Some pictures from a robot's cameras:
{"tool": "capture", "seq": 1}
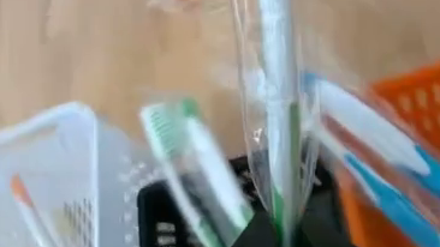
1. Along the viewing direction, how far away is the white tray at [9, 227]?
Roughly 28.7 centimetres.
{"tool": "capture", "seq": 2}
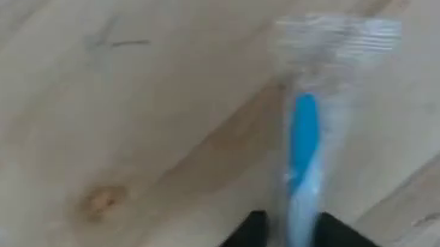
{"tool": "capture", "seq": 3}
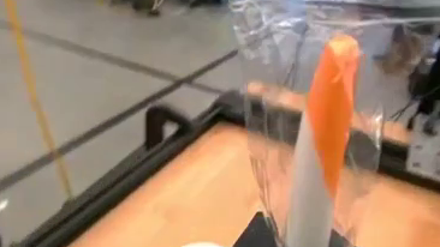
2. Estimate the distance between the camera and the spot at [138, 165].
Roughly 46.0 centimetres from the viewpoint.
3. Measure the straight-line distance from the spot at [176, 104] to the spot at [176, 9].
Roughly 247.7 centimetres in a straight line.
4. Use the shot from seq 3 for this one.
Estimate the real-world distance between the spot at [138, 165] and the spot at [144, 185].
About 2.5 centimetres, straight-line.
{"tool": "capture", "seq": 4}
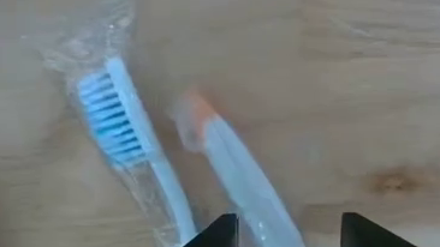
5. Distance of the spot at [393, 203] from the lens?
Maybe 12.4 centimetres.
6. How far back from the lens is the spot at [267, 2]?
Approximately 11.4 centimetres.
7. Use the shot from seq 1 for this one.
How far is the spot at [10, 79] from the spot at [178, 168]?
Around 29.8 centimetres, point to point.
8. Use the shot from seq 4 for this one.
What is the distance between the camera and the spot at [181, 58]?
It's about 12.1 centimetres away.
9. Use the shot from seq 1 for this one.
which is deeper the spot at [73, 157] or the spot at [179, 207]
It's the spot at [73, 157].
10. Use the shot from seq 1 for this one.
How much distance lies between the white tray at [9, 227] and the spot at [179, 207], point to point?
16.3 centimetres
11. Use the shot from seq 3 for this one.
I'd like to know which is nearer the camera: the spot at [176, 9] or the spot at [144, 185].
The spot at [144, 185], it seems.
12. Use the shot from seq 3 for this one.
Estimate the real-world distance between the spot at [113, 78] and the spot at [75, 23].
approx 135.0 centimetres
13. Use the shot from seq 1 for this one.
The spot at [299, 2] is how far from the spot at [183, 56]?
Somewhere around 9.4 centimetres.
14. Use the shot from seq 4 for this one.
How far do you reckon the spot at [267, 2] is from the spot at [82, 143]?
Estimated: 7.5 centimetres.
